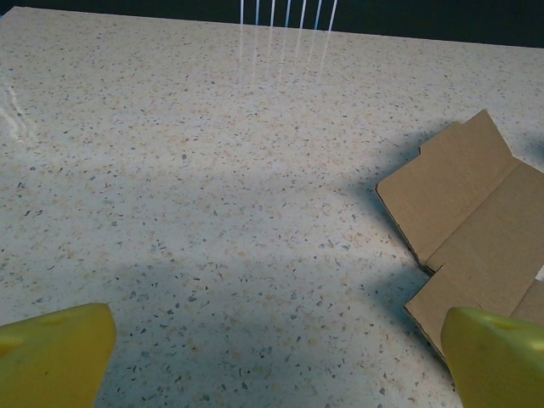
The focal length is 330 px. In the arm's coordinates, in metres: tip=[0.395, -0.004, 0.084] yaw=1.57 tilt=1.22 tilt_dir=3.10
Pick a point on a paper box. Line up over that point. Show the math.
Paper box: at (463, 200)
Spot straight below the gripper: (258, 390)
Error right in the image ≈ 0.142 m
Error up in the image ≈ 0.125 m
Image right, in the arm's axes = (cos(yaw), sin(yaw)) = (cos(1.57), sin(1.57)) = (0.001, 1.000)
Image up, in the arm's axes = (-sin(yaw), cos(yaw)) = (-1.000, 0.001)
Move = error right × image right + error up × image up = 0.142 × (0.001, 1.000) + 0.125 × (-1.000, 0.001) = (-0.125, 0.142) m
Target = tip + move = (0.395, -0.004) + (-0.125, 0.142) = (0.270, 0.138) m
Distance to move = √((-0.125)² + 0.142²) = 0.189 m
Already lined up (within 0.02 m)? 0.189 ≥ 0.02, so no
